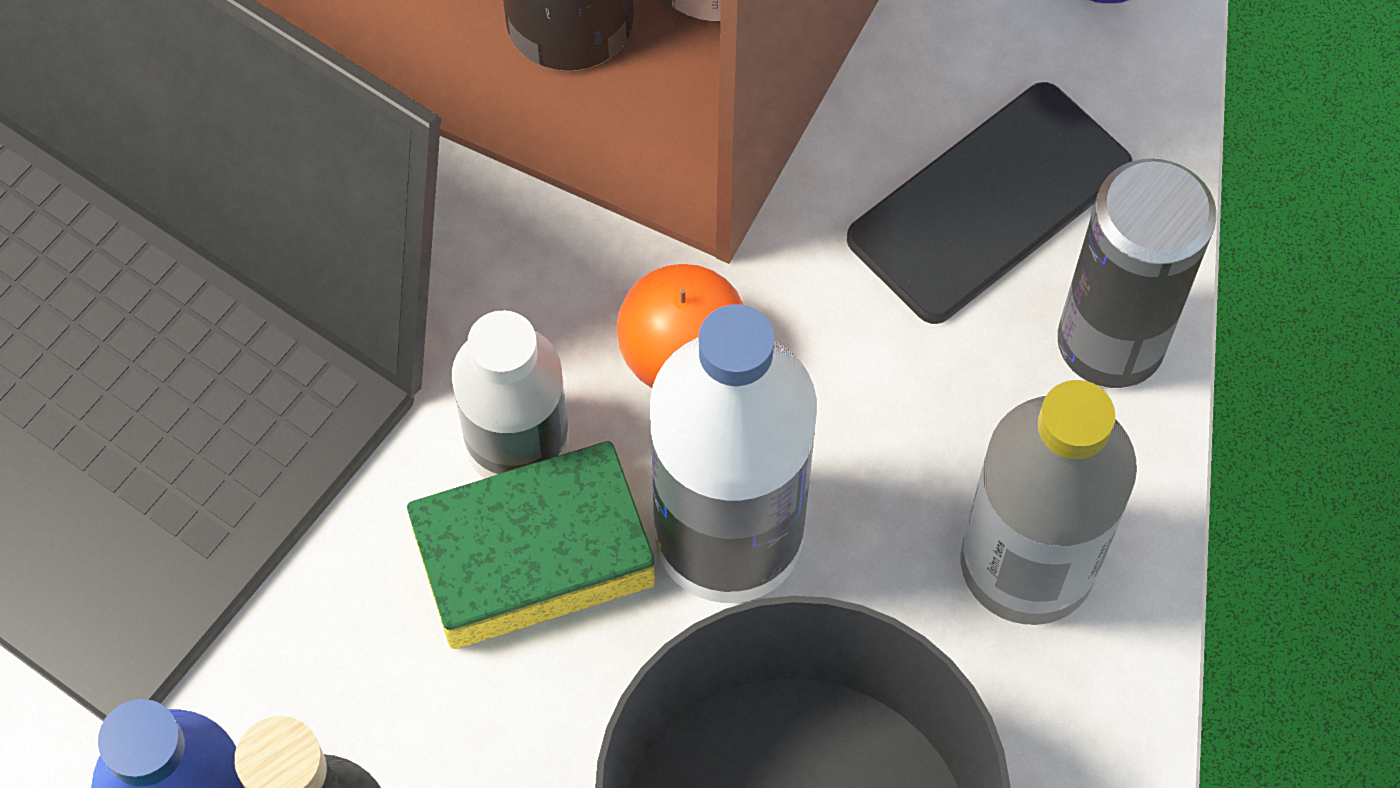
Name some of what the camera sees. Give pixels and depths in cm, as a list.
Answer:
- bottle [1048,504]: 101.5 cm
- sponge [531,544]: 110.5 cm

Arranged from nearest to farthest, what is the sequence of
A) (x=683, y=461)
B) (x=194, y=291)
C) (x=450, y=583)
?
(x=683, y=461) → (x=450, y=583) → (x=194, y=291)

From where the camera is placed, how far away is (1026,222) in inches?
47.50

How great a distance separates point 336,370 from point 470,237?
0.332 feet

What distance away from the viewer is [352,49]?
1.25 metres

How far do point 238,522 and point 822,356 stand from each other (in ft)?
0.95

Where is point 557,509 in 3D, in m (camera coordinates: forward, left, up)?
(1.112, 0.065, -0.053)

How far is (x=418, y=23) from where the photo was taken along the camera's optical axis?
4.125ft

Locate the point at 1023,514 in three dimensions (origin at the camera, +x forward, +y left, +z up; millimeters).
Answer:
(1023, -136, -51)

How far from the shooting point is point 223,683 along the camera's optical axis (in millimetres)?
1109

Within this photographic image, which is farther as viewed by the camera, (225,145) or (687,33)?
(687,33)

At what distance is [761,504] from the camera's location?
1027mm

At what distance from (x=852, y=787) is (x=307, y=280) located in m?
0.35

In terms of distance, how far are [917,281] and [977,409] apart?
0.07 m

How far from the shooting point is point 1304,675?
75.56 inches

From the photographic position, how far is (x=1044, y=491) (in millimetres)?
1012

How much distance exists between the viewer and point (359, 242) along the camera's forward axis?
3.599 feet

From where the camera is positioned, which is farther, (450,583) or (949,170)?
(949,170)
